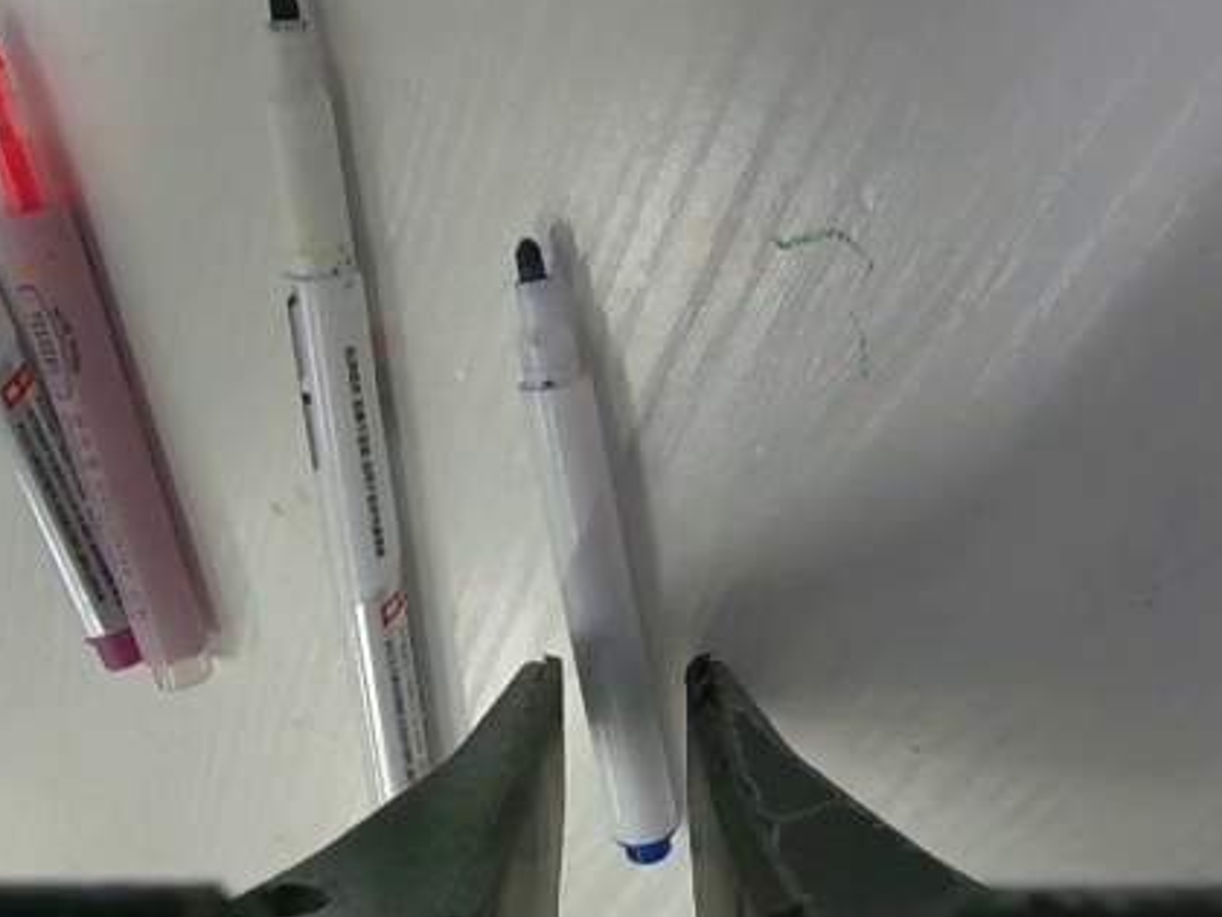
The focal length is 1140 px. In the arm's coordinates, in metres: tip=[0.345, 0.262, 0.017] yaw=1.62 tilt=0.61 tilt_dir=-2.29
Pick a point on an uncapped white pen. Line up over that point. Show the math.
Uncapped white pen: pixel (583, 531)
Going straight down, the gripper lands at: (630, 671)
Offset right in the image ≈ -0.006 m
Offset up in the image ≈ 0.018 m
Image right, in the arm's axes = (cos(yaw), sin(yaw)) = (cos(1.62), sin(1.62)) = (-0.049, 0.999)
Image up, in the arm's axes = (-sin(yaw), cos(yaw)) = (-0.999, -0.049)
Move = offset right × image right + offset up × image up = -0.006 × (-0.049, 0.999) + 0.018 × (-0.999, -0.049) = (-0.018, -0.007) m
New position = tip + move = (0.345, 0.262) + (-0.018, -0.007) = (0.327, 0.255) m
Length of the move = √((-0.018)² + (-0.007)²) = 0.019 m
Lined up to begin with (within 0.02 m)? 0.019 < 0.02, so yes
